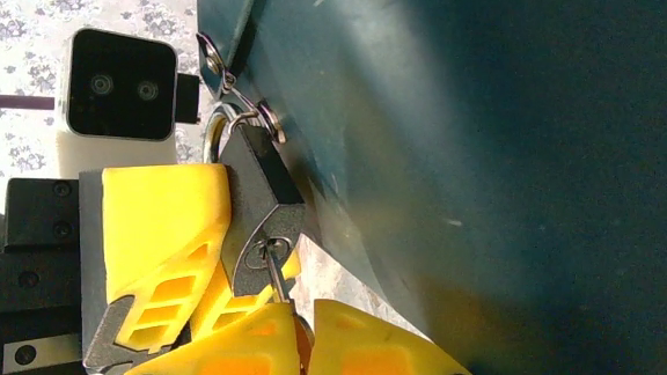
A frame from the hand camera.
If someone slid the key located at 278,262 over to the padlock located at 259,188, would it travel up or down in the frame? up
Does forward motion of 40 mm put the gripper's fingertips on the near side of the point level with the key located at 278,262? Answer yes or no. no
